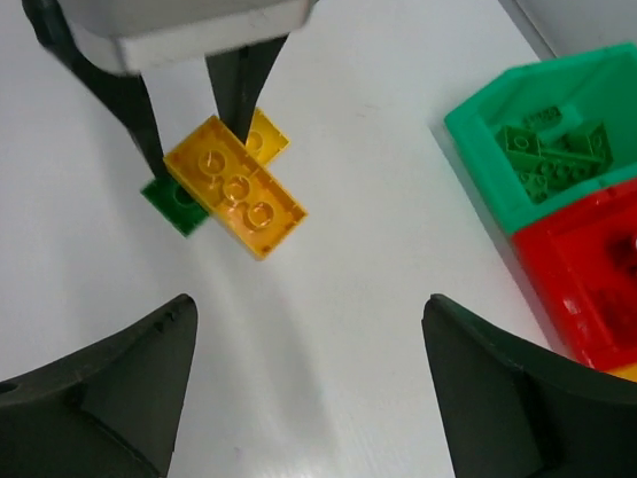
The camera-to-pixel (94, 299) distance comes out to 319 millimetres.
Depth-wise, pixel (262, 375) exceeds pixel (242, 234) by 108 millimetres.
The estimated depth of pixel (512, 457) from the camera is 84 millimetres.
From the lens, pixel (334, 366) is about 332 millimetres away.
